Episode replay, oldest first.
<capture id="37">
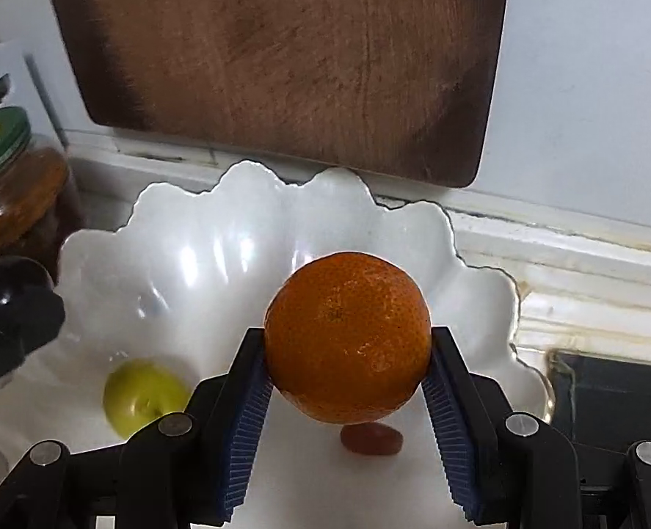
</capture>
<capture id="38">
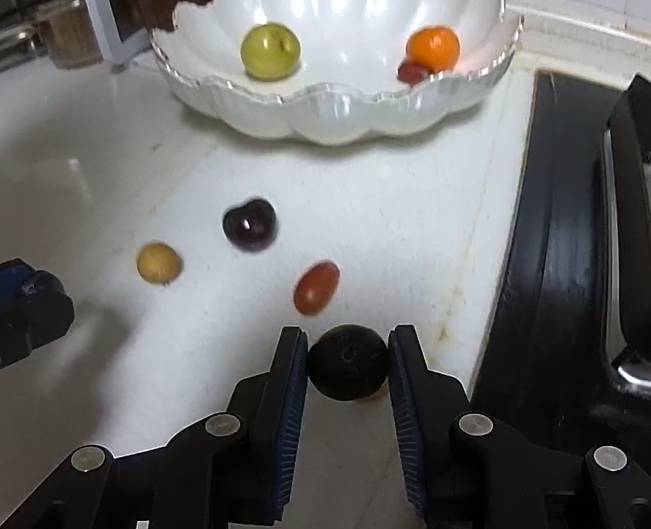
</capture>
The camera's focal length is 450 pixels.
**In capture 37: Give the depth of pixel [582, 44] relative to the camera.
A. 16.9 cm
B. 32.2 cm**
A. 16.9 cm

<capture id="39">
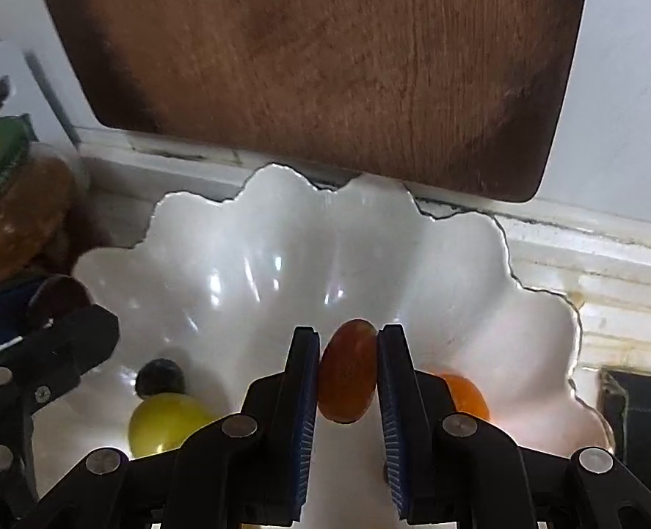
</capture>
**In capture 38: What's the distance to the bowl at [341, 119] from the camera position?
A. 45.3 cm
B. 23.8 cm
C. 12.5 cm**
B. 23.8 cm

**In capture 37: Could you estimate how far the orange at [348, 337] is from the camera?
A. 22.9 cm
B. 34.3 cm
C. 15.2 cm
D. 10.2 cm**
D. 10.2 cm

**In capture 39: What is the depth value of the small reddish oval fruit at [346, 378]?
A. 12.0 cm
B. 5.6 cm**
A. 12.0 cm

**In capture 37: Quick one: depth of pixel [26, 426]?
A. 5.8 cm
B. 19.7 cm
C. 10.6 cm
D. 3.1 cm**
B. 19.7 cm

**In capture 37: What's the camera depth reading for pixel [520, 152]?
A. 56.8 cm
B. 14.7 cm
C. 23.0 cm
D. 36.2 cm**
C. 23.0 cm

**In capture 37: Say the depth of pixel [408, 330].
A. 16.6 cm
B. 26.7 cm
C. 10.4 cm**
C. 10.4 cm

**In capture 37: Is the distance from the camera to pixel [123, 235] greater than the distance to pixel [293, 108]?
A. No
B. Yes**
B. Yes

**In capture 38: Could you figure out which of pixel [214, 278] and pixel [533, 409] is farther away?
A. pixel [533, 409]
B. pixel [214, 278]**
B. pixel [214, 278]

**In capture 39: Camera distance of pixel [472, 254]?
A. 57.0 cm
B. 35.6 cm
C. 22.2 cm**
C. 22.2 cm

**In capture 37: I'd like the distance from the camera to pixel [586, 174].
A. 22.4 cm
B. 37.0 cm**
A. 22.4 cm

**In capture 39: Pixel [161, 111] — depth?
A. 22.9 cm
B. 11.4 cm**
A. 22.9 cm

